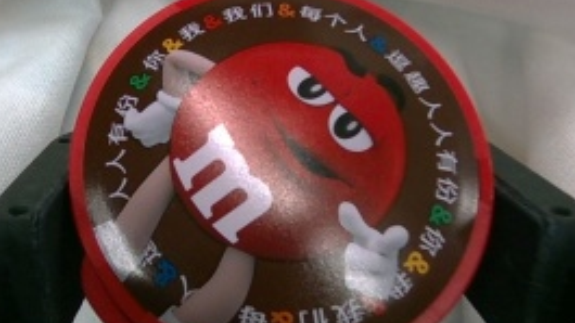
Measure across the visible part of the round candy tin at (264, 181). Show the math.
Real size ~ 5.5 cm
Opposite edges: (72, 181), (491, 181)
Size in pixels = 491 - 72 = 419 px
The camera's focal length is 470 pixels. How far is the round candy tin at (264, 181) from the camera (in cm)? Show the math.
Distance from the camera = focal length * real size / size in pixels = 470 * 5.5 / 419 = 6.2 cm
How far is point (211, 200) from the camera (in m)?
0.057
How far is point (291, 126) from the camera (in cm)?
6.1
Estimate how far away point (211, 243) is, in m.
0.056
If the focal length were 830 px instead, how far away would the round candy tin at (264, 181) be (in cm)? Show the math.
Distance from the camera = focal length * real size / size in pixels = 830 * 5.5 / 419 = 10.9 cm
